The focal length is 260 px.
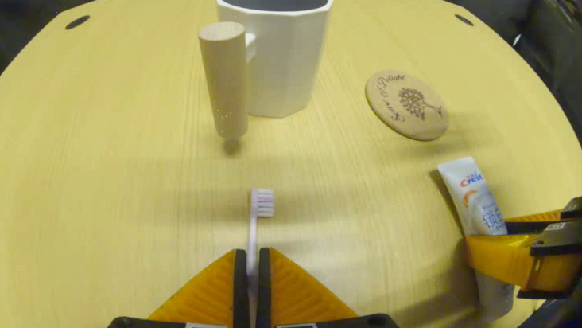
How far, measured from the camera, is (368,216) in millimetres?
179

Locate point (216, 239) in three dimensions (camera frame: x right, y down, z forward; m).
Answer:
(-0.047, 0.057, 0.155)

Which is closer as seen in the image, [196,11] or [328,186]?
[328,186]

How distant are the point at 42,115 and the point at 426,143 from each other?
16.50 inches

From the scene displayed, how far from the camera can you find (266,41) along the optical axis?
0.454ft

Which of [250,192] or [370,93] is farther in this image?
[370,93]

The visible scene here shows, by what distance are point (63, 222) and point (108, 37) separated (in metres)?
0.32

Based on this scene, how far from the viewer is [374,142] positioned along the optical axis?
0.21m

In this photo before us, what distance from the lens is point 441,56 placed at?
318 mm

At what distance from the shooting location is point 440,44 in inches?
13.39

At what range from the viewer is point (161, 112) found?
0.661 feet

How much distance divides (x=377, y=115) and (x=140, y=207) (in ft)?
0.73

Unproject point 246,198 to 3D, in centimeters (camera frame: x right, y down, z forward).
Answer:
(-3.1, 2.8, 17.3)

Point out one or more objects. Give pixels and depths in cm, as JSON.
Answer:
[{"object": "table", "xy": [70, 224], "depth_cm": 13.7}, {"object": "toothbrush", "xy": [254, 206], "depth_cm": 16.2}, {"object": "wooden cylinder handle", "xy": [225, 78], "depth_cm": 11.6}]

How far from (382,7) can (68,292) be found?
0.64 m

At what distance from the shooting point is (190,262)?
5.66 inches

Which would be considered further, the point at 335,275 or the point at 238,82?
the point at 335,275

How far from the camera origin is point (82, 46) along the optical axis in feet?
0.82
